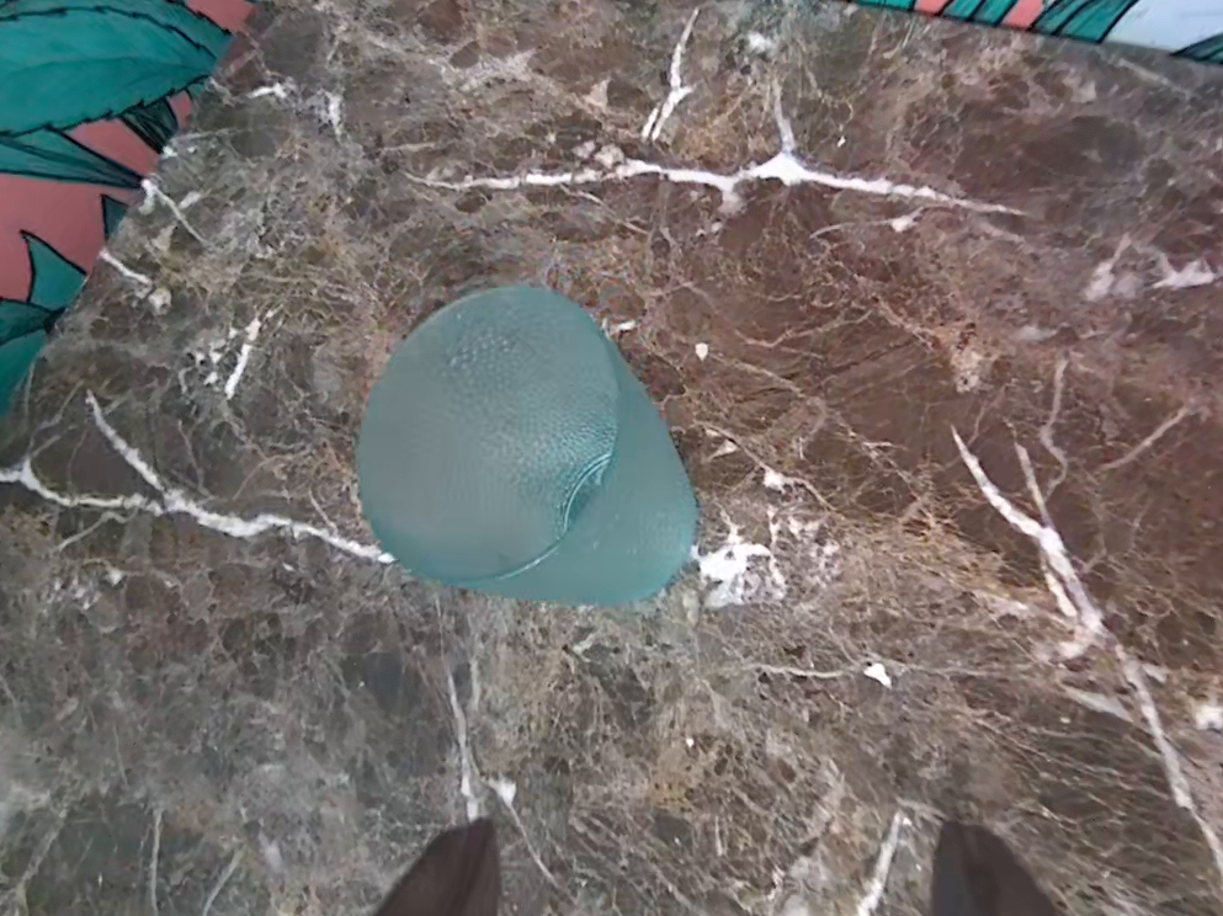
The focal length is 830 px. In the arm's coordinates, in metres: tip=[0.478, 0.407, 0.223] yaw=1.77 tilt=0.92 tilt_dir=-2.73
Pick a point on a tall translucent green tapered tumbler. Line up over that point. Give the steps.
Tall translucent green tapered tumbler: pixel (524, 491)
Spot straight below the gripper: (869, 822)
Gap right in the picture ≈ -0.074 m
Gap up in the picture ≈ 0.074 m
Picture right, in the arm's axes = (cos(yaw), sin(yaw)) = (cos(1.77), sin(1.77)) = (-0.198, 0.980)
Picture up, in the arm's axes = (-sin(yaw), cos(yaw)) = (-0.980, -0.198)
Move = gap right · picture right + gap up · picture up = -0.074 · (-0.198, 0.980) + 0.074 · (-0.980, -0.198) = (-0.058, -0.087) m
New position = tip + move = (0.478, 0.407) + (-0.058, -0.087) = (0.420, 0.320) m
Length of the move = √((-0.058)² + (-0.087)²) = 0.105 m
Lined up before moving (within 0.02 m)? 0.105 ≥ 0.02, so no
